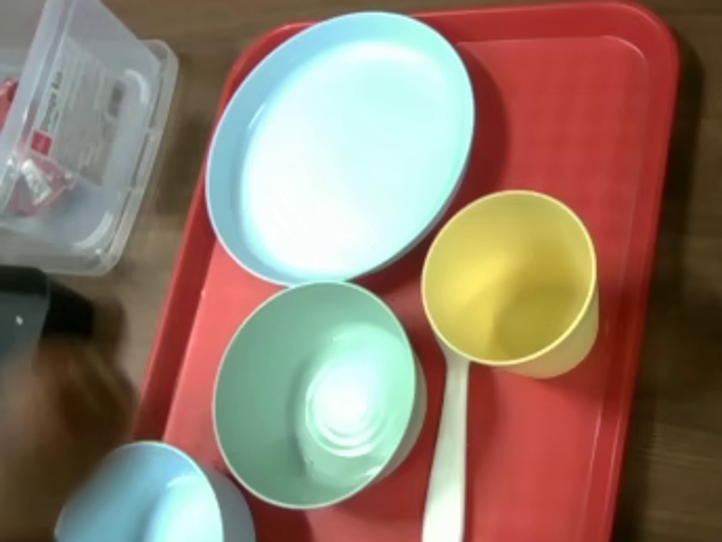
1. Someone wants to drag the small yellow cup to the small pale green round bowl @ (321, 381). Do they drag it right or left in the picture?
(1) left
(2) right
(1)
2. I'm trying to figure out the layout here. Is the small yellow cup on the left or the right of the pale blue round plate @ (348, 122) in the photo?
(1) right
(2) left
(1)
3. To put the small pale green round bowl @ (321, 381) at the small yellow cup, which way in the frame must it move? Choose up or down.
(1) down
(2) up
(2)
